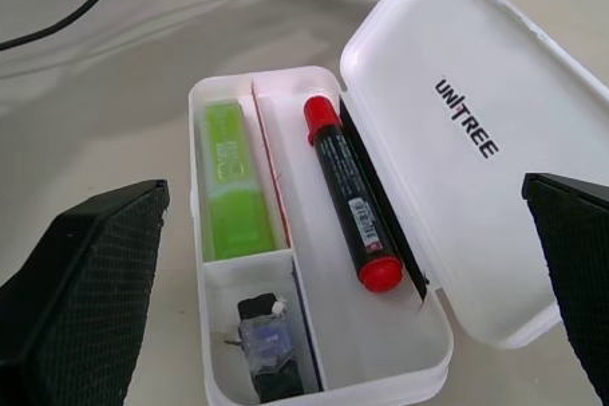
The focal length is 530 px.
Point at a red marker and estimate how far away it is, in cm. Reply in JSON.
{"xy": [376, 261], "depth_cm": 21.1}
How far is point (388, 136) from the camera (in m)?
0.274
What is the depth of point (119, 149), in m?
0.297
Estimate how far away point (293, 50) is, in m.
0.380
